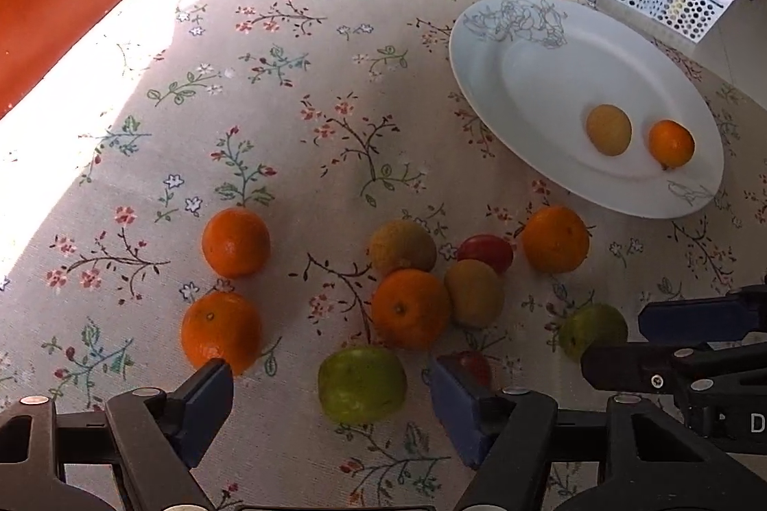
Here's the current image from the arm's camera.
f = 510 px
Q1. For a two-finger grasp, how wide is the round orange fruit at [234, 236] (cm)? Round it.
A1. roughly 3 cm

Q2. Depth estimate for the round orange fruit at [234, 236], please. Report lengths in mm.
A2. 207 mm.

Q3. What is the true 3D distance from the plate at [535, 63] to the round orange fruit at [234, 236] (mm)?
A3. My estimate is 238 mm.

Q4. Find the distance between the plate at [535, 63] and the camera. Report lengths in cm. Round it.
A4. The plate at [535, 63] sits about 31 cm away.

